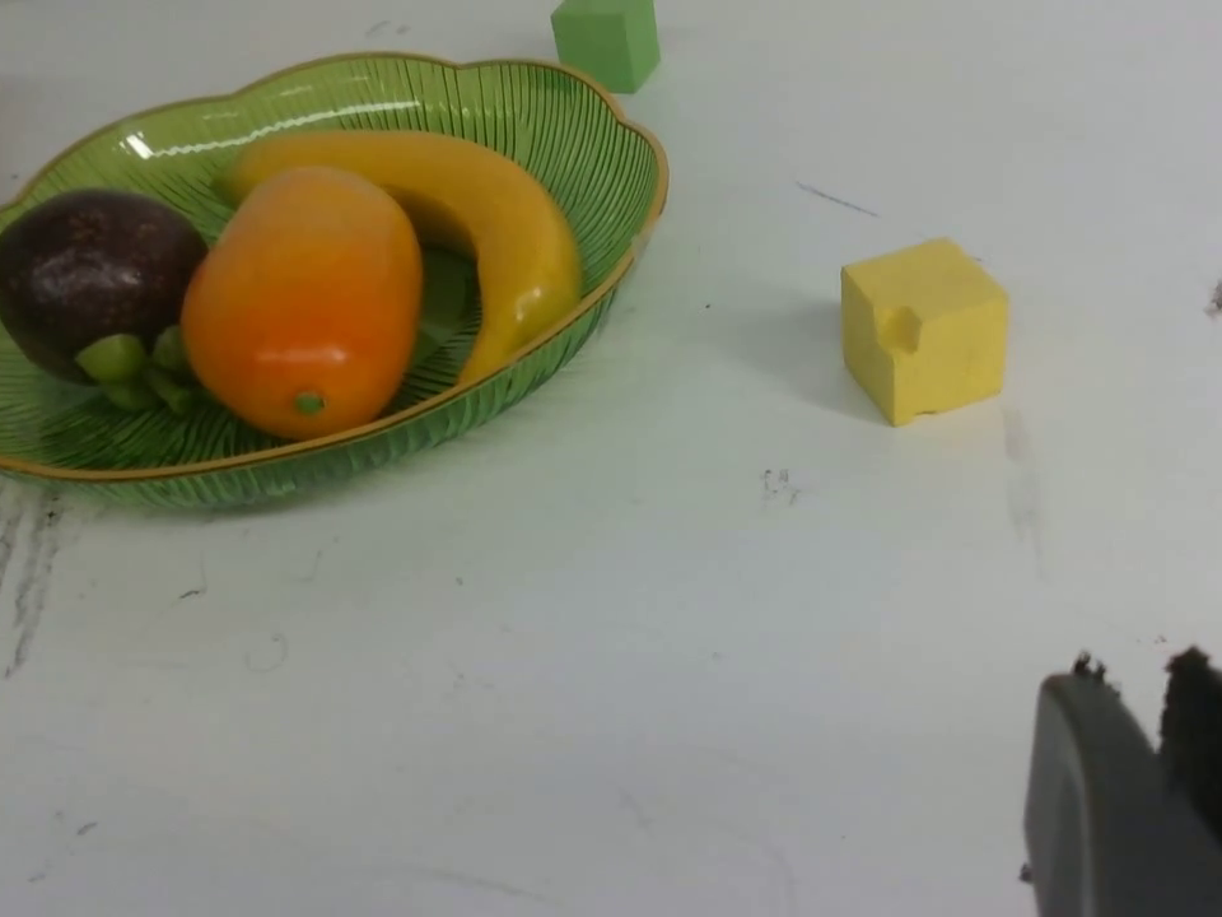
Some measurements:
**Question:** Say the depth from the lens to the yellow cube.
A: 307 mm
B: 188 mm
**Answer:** A

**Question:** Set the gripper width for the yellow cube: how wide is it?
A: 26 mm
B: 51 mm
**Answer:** B

